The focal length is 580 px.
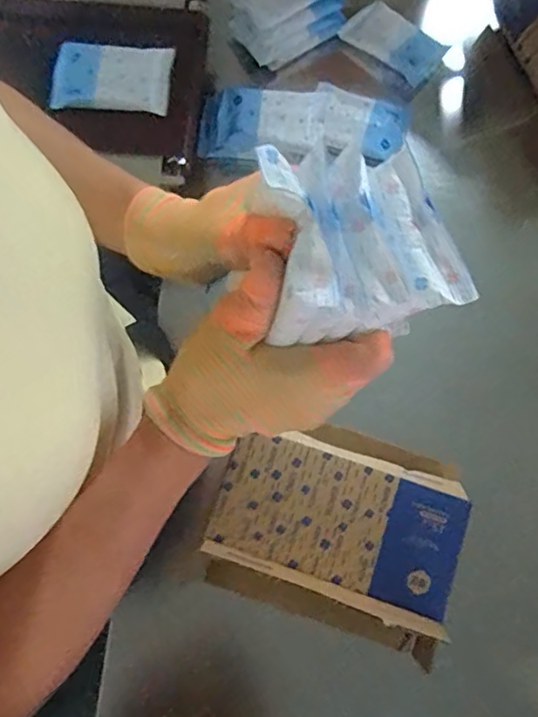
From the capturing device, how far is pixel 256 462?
0.581 m

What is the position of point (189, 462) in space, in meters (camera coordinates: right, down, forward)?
(-0.044, 0.058, 0.325)

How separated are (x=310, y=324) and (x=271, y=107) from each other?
21.56 inches

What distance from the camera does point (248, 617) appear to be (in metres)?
0.884

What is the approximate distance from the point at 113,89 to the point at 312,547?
0.546 metres

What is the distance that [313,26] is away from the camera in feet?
2.542

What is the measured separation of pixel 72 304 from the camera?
25.8 cm

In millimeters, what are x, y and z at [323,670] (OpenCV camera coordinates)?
(78, 451, 833)

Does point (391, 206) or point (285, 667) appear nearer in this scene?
point (391, 206)

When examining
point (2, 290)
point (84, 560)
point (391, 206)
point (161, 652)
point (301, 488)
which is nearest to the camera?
point (2, 290)

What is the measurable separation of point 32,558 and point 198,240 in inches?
7.39

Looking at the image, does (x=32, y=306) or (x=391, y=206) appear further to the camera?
(x=391, y=206)

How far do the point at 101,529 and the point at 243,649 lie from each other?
645 mm

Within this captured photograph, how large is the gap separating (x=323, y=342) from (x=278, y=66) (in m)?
0.636

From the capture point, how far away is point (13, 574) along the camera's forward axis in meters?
0.298

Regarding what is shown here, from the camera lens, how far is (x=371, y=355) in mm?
279

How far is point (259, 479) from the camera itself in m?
0.576

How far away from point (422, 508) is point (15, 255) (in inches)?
18.69

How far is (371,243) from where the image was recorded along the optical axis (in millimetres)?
262

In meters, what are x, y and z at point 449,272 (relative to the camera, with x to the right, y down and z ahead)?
(0.083, -0.039, 0.268)

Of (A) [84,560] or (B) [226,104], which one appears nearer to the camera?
(A) [84,560]

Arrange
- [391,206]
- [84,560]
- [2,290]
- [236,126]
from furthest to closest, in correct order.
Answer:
[236,126]
[84,560]
[391,206]
[2,290]

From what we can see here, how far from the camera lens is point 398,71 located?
2.566 ft
